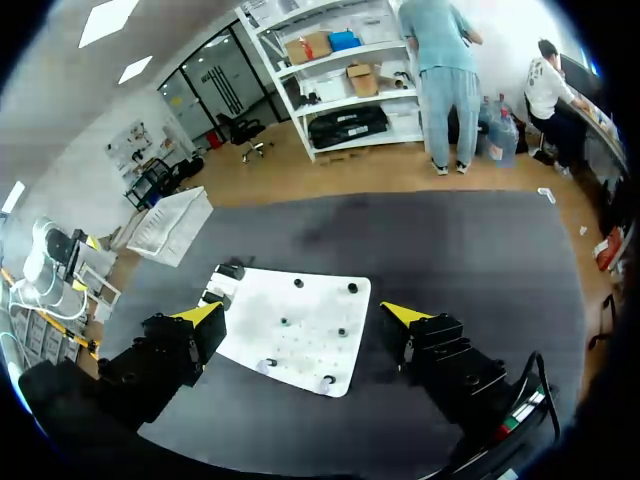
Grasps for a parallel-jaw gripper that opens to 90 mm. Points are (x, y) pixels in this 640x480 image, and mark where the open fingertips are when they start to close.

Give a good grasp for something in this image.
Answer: [[320, 362], [341, 396]]

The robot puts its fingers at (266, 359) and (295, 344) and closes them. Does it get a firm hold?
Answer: No

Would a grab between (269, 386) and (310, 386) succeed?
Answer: No

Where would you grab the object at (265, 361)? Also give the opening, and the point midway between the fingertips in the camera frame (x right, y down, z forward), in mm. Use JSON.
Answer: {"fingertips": [[269, 381], [272, 352]], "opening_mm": 40, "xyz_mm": [-48, 170, 228]}

